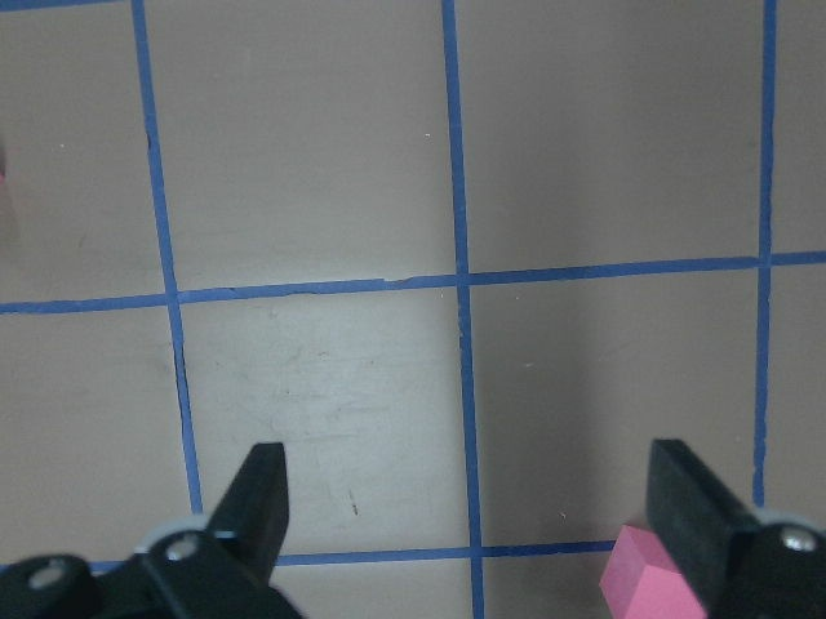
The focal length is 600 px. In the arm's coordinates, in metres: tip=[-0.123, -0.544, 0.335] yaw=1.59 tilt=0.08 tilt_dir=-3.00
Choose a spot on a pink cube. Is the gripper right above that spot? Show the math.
Pink cube: at (643, 586)
Going straight down, the gripper lands at: (452, 304)
Error right in the image ≈ 0.142 m
Error up in the image ≈ -0.207 m
Image right, in the arm's axes = (cos(yaw), sin(yaw)) = (cos(1.59), sin(1.59)) = (-0.019, 1.000)
Image up, in the arm's axes = (-sin(yaw), cos(yaw)) = (-1.000, -0.019)
Move = error right * image right + error up * image up = 0.142 * (-0.019, 1.000) + (-0.207) * (-1.000, -0.019) = (0.204, 0.146) m
Goal = tip + move = (-0.123, -0.544) + (0.204, 0.146) = (0.081, -0.398) m
Distance to move = sqrt(0.204^2 + 0.146^2) = 0.251 m
Lined up (within 0.02 m)? 0.251 >= 0.02, so no
